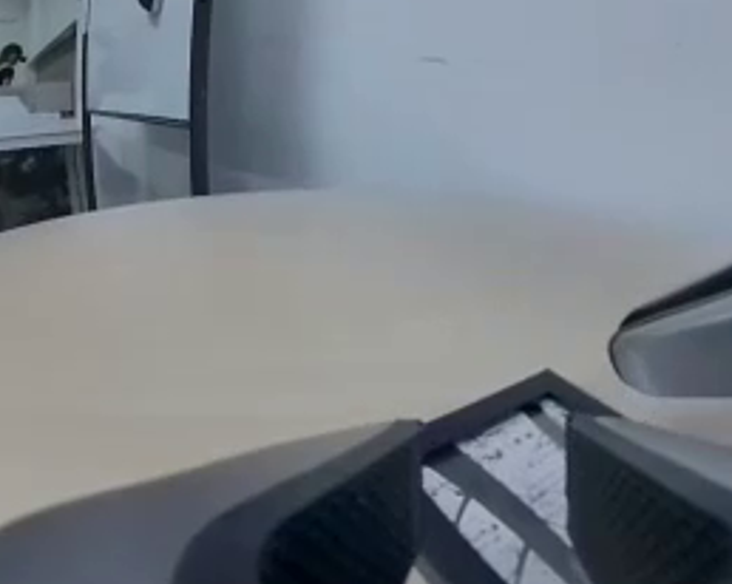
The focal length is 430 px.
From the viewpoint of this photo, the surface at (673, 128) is 48.7 cm away.
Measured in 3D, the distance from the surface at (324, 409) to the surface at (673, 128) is 60.9 cm.
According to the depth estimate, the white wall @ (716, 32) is 39.3 cm from the camera.
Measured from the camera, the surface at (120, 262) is 43.4 cm away.
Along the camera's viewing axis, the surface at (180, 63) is 91.1 cm out.
